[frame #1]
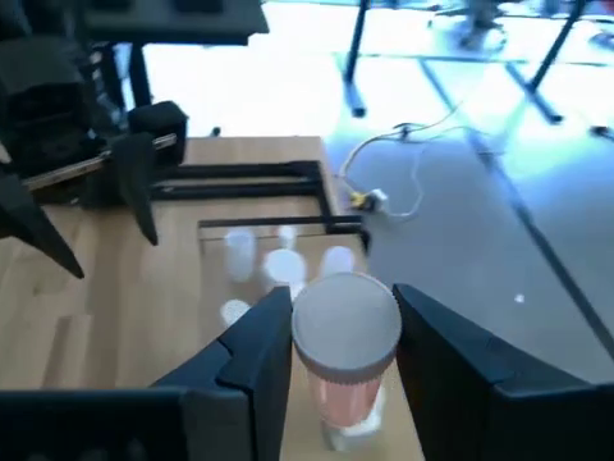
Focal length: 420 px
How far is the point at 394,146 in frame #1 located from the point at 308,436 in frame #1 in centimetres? 212.4
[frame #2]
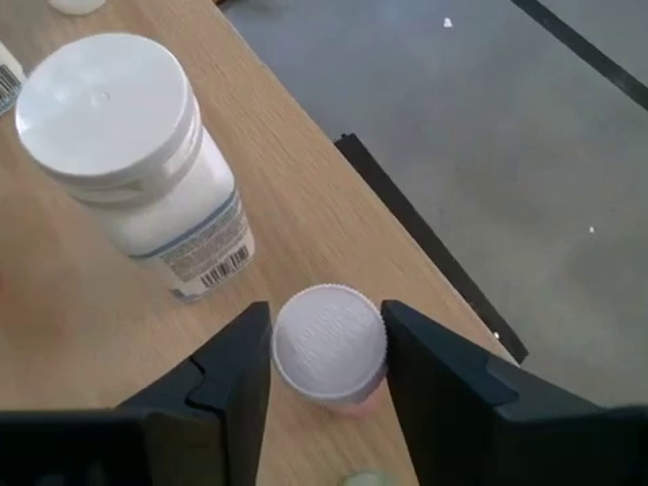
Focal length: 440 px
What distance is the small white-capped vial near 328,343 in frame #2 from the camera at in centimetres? 9.4
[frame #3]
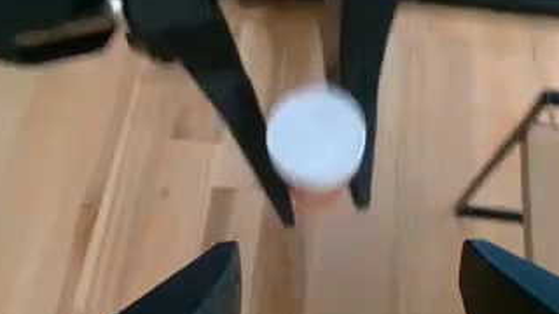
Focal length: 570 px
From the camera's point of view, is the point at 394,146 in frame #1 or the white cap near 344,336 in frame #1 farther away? point at 394,146 in frame #1
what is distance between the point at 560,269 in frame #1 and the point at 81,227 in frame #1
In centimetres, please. 195.3
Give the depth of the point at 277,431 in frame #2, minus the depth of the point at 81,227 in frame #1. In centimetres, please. -52.6
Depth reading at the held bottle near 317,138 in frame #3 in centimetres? 16.0
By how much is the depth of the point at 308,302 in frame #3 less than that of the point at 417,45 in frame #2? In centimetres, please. 104.0
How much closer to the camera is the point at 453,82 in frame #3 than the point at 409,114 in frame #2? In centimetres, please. 84.9
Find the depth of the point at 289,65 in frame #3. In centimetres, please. 52.7
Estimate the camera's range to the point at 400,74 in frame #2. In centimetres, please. 142.3
